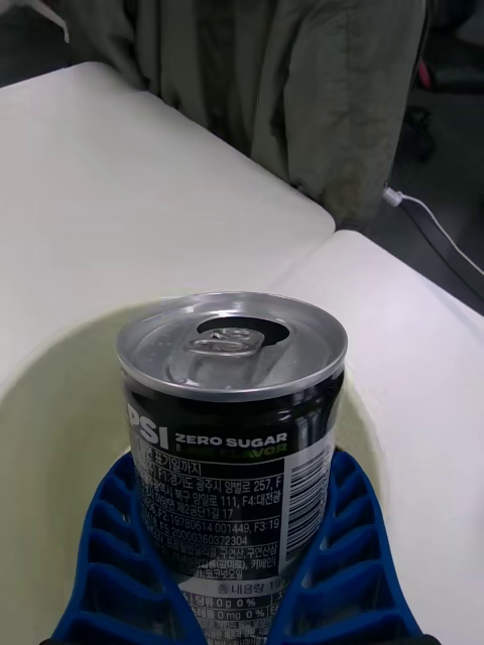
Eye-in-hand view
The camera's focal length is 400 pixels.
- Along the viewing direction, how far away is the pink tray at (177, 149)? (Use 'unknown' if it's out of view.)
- unknown
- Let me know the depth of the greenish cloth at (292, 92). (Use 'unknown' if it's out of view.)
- Its depth is about 0.563 m.
